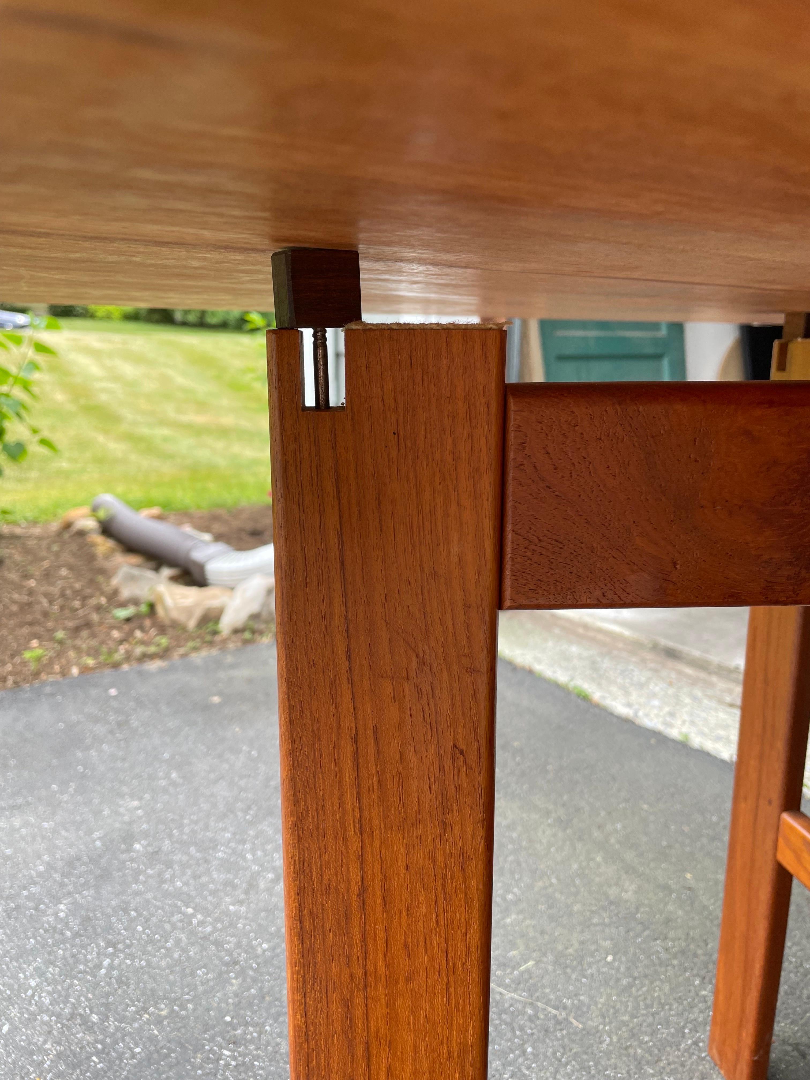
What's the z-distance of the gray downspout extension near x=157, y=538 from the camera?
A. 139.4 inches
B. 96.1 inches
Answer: A.
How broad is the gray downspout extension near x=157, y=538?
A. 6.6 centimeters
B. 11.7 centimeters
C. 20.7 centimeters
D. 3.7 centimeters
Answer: B.
